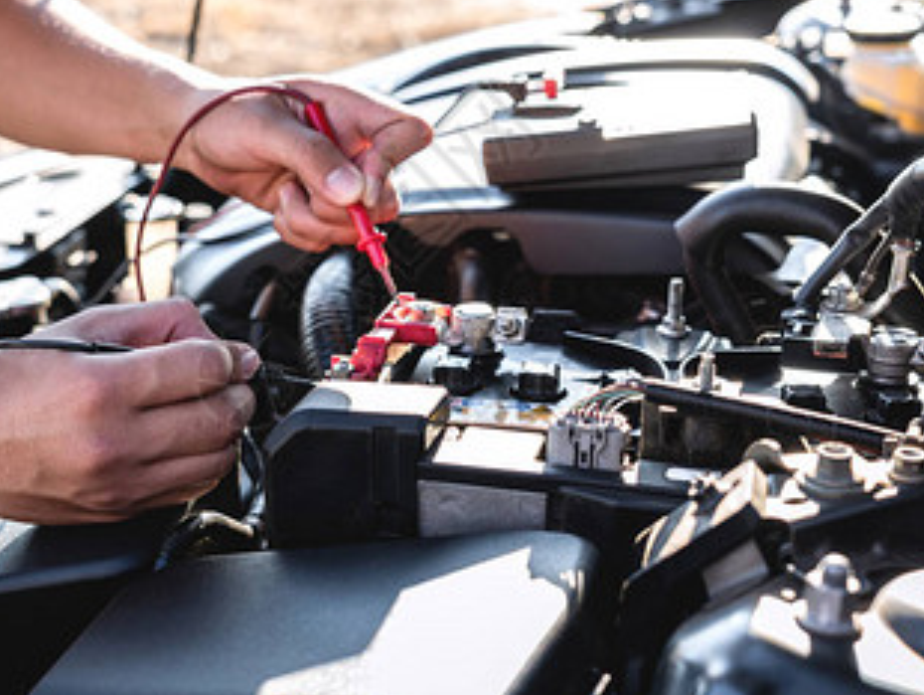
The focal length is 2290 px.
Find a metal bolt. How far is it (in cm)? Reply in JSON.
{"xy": [830, 598], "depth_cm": 76.1}
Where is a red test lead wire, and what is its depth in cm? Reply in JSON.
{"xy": [317, 123], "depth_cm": 107.9}
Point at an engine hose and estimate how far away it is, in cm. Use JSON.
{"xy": [740, 222], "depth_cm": 102.0}
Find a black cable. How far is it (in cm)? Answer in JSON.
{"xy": [46, 344], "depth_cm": 92.3}
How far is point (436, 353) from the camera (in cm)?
97.7
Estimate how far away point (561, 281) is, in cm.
116.8
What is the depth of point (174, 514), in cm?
91.3
